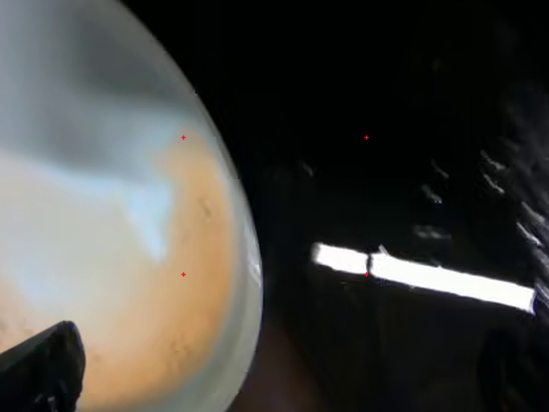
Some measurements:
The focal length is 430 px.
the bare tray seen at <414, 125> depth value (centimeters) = 12
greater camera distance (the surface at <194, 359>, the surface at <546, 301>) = surface at <194, 359>
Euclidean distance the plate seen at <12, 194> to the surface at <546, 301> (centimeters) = 17
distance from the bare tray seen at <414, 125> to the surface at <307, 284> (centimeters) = 6
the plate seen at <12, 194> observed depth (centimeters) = 14
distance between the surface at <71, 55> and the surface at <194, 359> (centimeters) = 11
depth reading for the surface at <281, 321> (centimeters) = 15
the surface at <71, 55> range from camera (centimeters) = 12
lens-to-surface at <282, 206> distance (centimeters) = 13
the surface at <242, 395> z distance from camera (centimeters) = 16
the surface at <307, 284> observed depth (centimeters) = 14
